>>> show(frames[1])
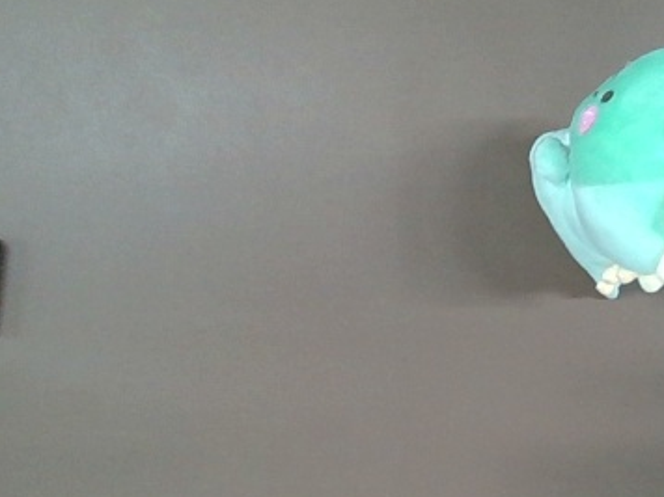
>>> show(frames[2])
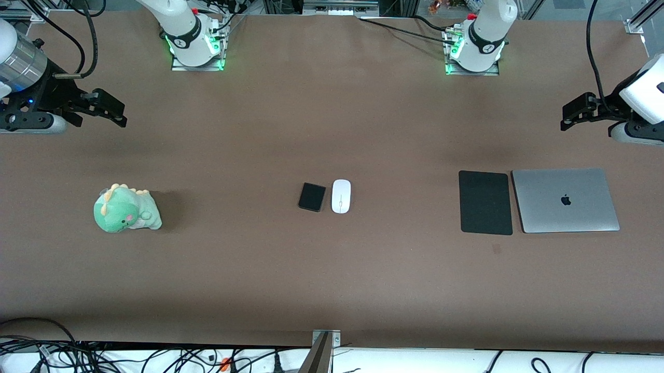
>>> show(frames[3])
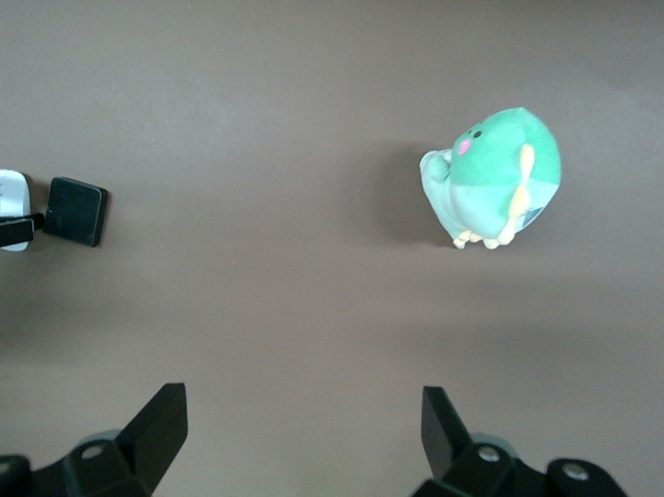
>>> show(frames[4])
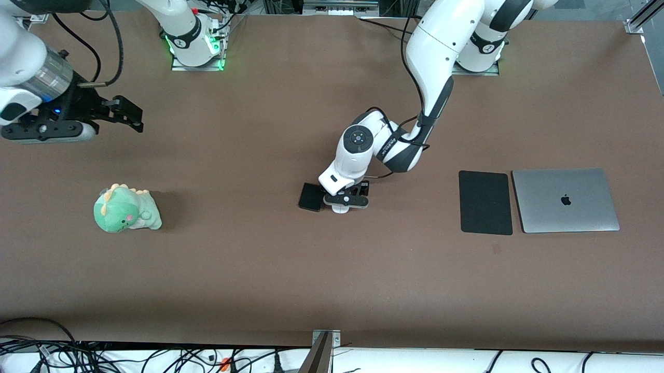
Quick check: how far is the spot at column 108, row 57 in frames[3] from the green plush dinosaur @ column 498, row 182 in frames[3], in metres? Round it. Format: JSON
{"estimate_m": 0.52}
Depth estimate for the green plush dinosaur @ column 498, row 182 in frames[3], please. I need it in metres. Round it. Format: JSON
{"estimate_m": 0.37}
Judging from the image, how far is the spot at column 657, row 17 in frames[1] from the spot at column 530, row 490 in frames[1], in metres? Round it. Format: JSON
{"estimate_m": 0.39}
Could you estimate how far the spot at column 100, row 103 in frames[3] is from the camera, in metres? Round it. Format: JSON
{"estimate_m": 0.54}
